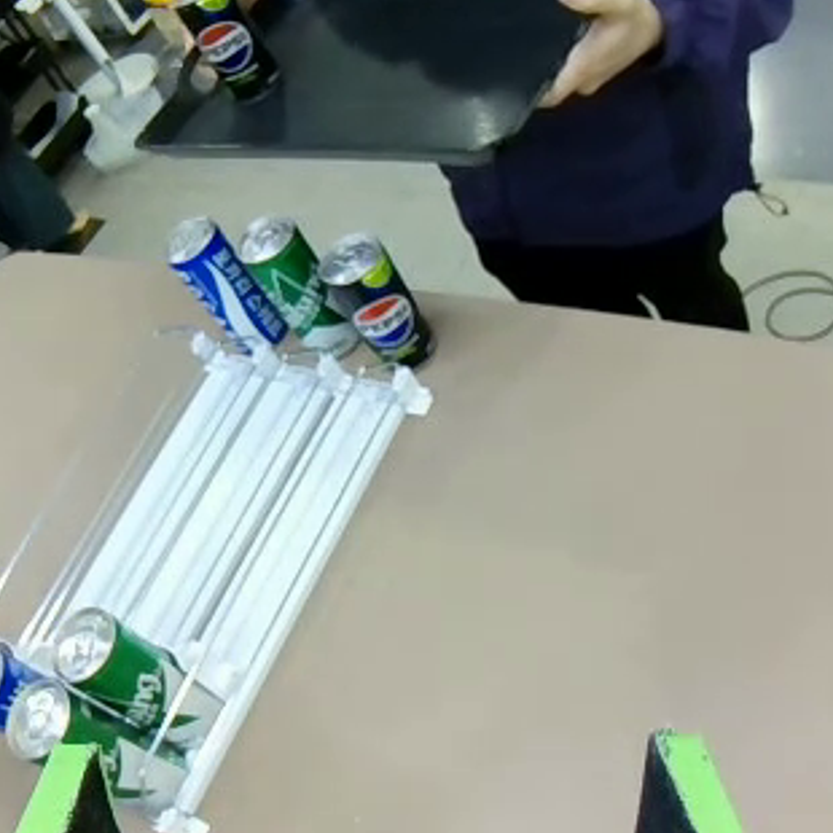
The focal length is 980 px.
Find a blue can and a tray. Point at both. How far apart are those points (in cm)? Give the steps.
Blue can: at (202, 253), depth ≈ 77.5 cm
Tray: at (417, 57), depth ≈ 65.6 cm
Difference in the image plane ≈ 21.0 cm
Depth difference = 77.5 − 65.6 = 11.9 cm
Distance = √(difference in the image plane² + depth difference²) = √(21.0² + 11.9²) = 24.1 cm
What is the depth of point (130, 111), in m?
2.98
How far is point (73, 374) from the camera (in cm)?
96.5
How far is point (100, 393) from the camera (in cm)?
93.2
